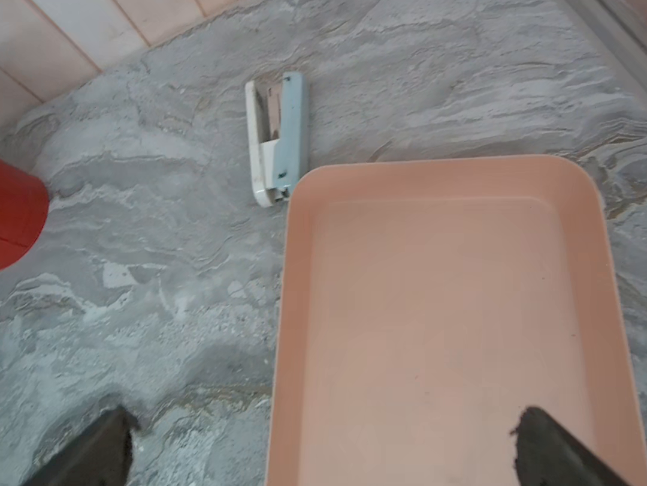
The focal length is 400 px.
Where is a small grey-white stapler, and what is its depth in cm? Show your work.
Position in the image: (278, 139)
Edges: (276, 90), (283, 199)
Size in the image = sqrt((283 - 276)^2 + (199 - 90)^2) = 109 px
Actual size: about 8.8 cm
Depth = focal length * actual size / size in the image = 400 * 8.8 / 109 = 32.3 cm
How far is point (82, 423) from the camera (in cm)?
29.7
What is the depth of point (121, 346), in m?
0.311
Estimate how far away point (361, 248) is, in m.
0.291
